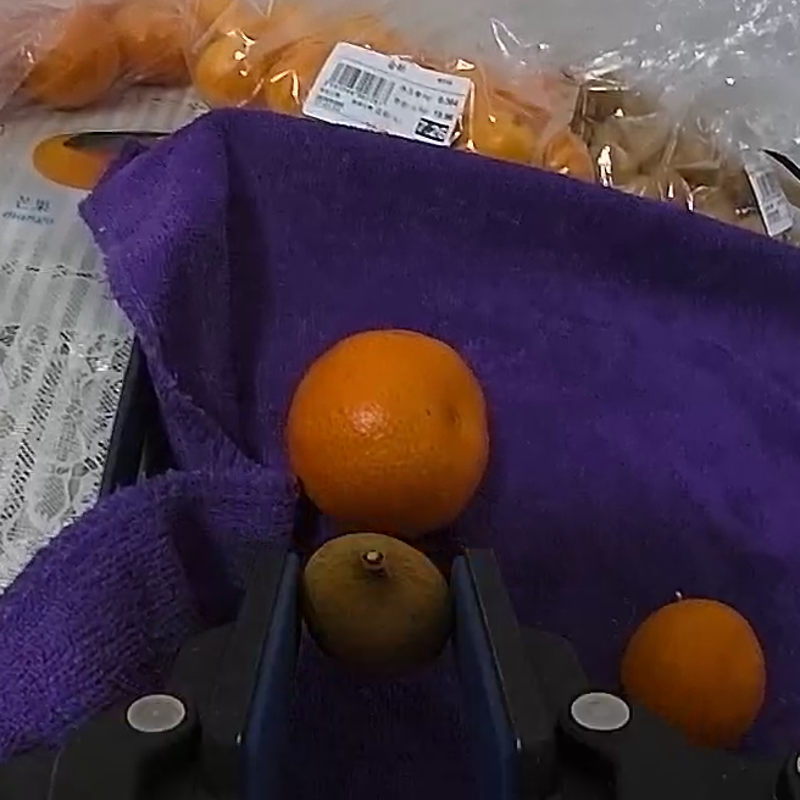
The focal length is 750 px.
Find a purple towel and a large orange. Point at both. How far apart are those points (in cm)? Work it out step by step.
Purple towel: pixel (706, 410), depth ≈ 22.4 cm
Large orange: pixel (388, 416), depth ≈ 14.0 cm
Difference in the image plane ≈ 10.4 cm
Depth difference = 22.4 − 14.0 = 8.4 cm
Distance = √(difference in the image plane² + depth difference²) = √(10.4² + 8.4²) = 13.4 cm
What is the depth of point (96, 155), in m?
0.239
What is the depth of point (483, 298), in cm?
23.1
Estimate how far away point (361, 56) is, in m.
0.276
